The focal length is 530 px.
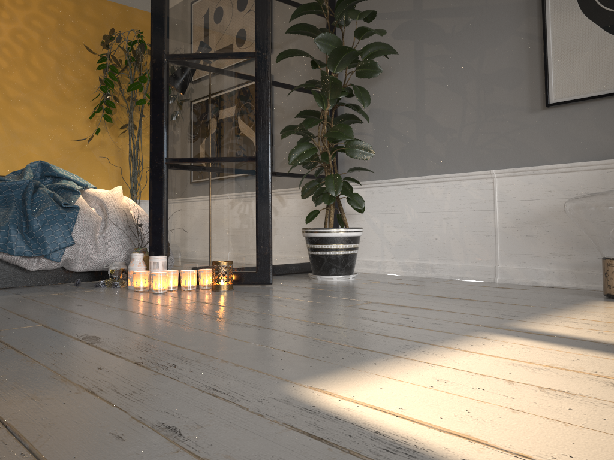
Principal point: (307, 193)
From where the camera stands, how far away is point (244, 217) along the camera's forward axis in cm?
275

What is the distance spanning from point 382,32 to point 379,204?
3.97 ft

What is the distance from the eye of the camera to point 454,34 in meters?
3.07

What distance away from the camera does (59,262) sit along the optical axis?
9.17 ft

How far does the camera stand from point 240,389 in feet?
3.32

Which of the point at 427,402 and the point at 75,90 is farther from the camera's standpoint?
the point at 75,90

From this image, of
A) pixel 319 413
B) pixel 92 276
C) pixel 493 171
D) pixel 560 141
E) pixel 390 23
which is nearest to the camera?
pixel 319 413

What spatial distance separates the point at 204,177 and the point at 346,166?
1.21 m

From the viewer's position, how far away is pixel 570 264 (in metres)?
2.56

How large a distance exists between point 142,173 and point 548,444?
5.28 metres

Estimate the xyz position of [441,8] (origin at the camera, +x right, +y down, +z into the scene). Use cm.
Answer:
(80, -110, 314)

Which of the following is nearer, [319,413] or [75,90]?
[319,413]

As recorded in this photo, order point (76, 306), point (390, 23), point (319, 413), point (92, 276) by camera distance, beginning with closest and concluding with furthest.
point (319, 413)
point (76, 306)
point (92, 276)
point (390, 23)

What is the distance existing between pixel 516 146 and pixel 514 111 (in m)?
0.19

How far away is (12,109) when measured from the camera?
4.76m

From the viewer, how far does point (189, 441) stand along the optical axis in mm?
769

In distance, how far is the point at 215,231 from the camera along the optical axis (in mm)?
2757

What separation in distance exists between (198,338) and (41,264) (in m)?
1.67

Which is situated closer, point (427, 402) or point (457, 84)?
point (427, 402)

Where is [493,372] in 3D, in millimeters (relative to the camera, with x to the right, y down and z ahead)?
(390, 373, 1108)

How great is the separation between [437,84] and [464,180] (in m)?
0.61

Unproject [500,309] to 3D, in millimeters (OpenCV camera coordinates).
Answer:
(698, 417, 1910)

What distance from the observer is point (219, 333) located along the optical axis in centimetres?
153
